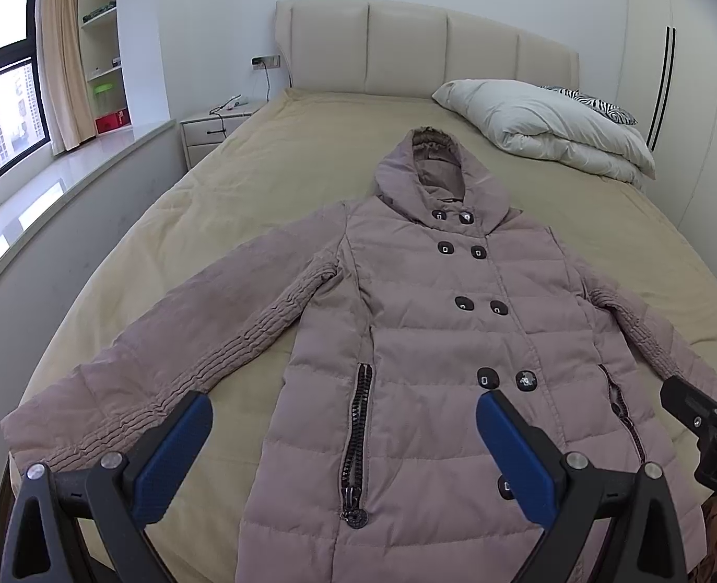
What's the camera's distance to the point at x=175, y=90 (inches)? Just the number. 57.6
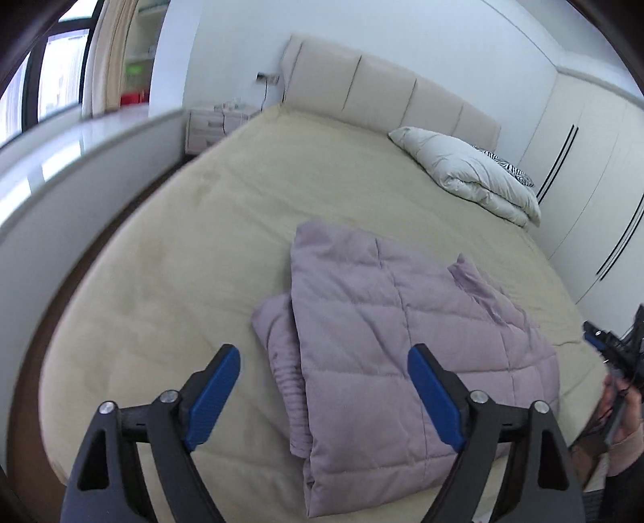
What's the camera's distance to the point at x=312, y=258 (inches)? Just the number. 11.4
